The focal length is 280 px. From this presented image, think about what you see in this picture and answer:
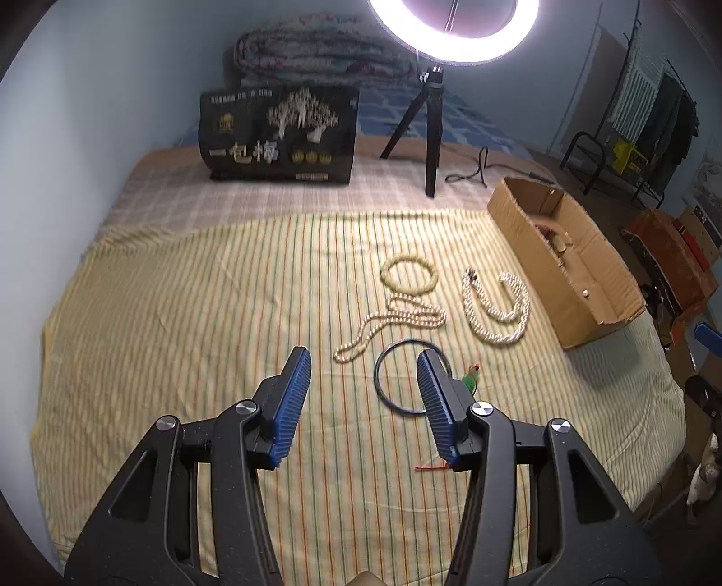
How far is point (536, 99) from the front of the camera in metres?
1.36

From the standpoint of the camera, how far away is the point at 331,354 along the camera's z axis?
0.24m

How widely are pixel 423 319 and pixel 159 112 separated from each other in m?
0.68

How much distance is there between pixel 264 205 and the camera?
0.35 metres

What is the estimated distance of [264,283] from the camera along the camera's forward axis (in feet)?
0.89

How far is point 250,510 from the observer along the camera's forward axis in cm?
4.1

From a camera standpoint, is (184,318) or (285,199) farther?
(285,199)

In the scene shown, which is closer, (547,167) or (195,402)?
(195,402)

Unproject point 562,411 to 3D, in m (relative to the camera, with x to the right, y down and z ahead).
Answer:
(0.210, 0.133, 0.212)

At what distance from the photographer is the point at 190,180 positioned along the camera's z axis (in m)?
0.38

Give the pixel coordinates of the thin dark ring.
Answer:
[384, 360]

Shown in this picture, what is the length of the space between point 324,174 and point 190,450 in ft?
1.25

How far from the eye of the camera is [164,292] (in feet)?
0.80

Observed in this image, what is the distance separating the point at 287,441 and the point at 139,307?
262 mm

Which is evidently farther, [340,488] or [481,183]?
[481,183]

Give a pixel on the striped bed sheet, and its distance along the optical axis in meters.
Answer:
(180,337), 0.219 meters

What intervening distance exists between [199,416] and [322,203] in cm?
29.1

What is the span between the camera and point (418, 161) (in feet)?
1.57

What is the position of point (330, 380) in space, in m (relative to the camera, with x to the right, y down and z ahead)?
(-0.025, 0.080, 0.222)
